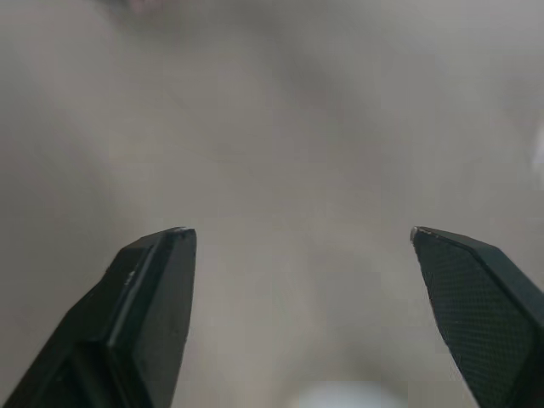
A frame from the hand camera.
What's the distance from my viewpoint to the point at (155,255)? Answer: Approximately 7 centimeters.
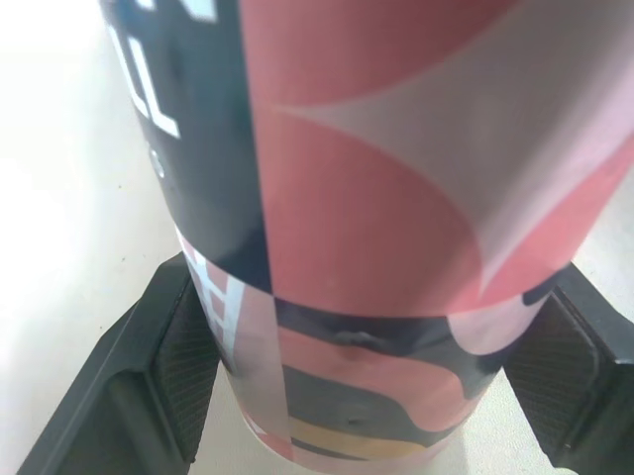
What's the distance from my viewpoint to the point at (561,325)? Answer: Approximately 6 centimeters.
